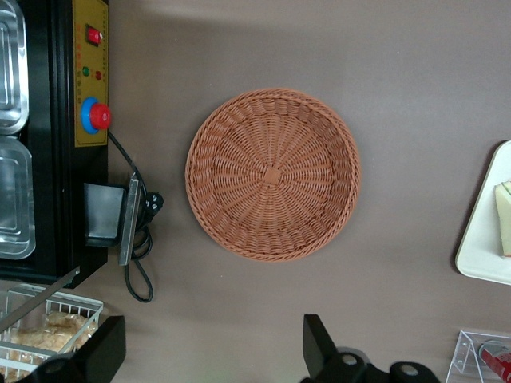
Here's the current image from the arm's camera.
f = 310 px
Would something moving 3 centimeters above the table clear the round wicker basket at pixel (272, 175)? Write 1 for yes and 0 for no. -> 0
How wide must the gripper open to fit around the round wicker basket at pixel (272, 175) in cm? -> For the round wicker basket at pixel (272, 175), the width is 29.0 centimeters.
